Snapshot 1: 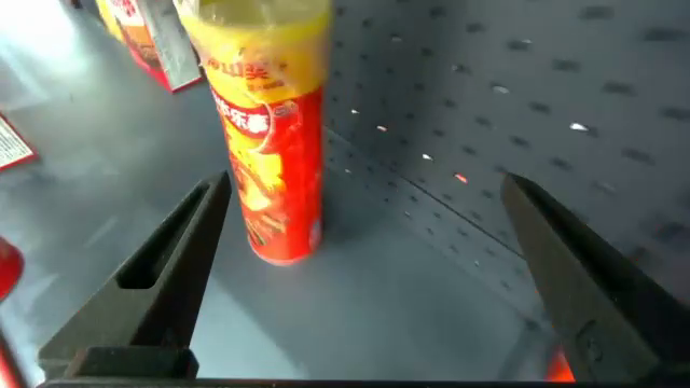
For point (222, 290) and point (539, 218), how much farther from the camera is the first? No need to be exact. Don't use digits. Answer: Twenty centimetres
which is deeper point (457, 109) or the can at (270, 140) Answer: Point (457, 109)
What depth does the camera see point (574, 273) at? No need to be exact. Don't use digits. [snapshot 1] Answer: Eight centimetres
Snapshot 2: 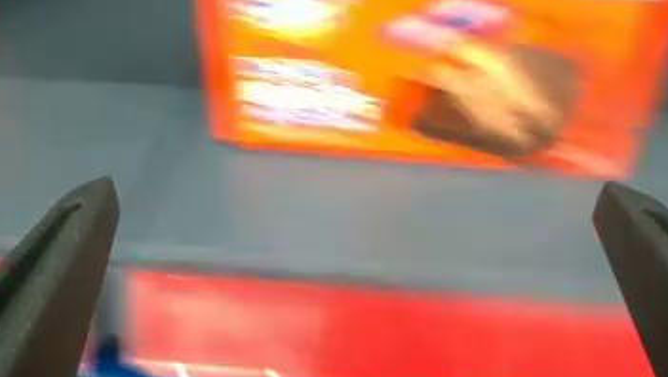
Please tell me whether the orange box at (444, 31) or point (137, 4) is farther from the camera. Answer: Point (137, 4)
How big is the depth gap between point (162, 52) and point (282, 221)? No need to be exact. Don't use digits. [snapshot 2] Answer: Eleven centimetres
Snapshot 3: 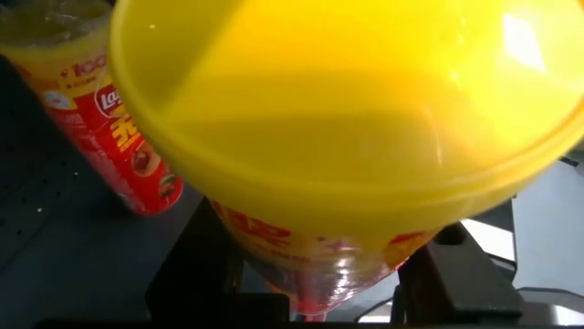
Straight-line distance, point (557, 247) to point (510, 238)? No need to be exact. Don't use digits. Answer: Six centimetres
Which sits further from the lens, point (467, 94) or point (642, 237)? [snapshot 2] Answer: Point (467, 94)
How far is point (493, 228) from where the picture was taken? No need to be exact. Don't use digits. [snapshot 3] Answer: Thirty-two centimetres
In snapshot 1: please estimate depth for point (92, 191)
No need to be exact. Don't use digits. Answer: Thirty-four centimetres
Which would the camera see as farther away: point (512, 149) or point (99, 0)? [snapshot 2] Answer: Point (99, 0)
